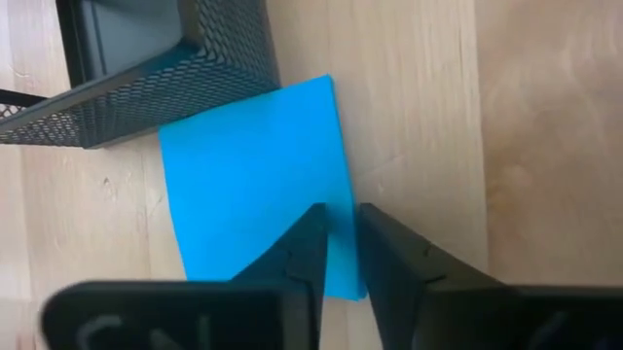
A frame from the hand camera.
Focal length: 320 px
distance camera the spot at <229, 268>
Use a full sentence.
The spot at <229, 268> appears at a camera distance of 12.1 centimetres.

Is the spot at <23, 239> in excess of 8 centimetres from the lens?
yep

Given the spot at <38, 177> and the spot at <605, 186>, return the one closer to the camera. Use a full sentence.
Of the spot at <38, 177> and the spot at <605, 186>, the one in front from the camera's view is the spot at <605, 186>.

Can you measure the spot at <605, 186> to the spot at <398, 179>? Use a full sentence.
The spot at <398, 179> lies at a distance from the spot at <605, 186> of about 5.1 centimetres.

What's the depth to the spot at <221, 196>? Use a full sentence.
The distance from the camera to the spot at <221, 196> comes out to 11.9 centimetres.

